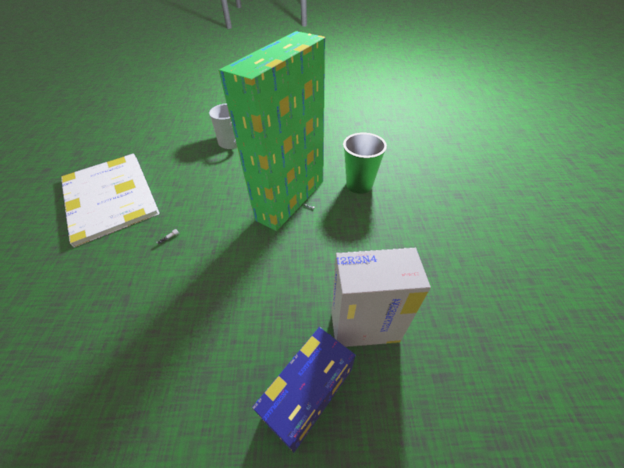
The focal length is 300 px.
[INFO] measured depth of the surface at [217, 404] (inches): 16.5
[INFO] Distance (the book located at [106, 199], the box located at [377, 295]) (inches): 25.7
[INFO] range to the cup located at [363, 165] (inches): 24.4
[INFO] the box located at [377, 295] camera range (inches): 13.5
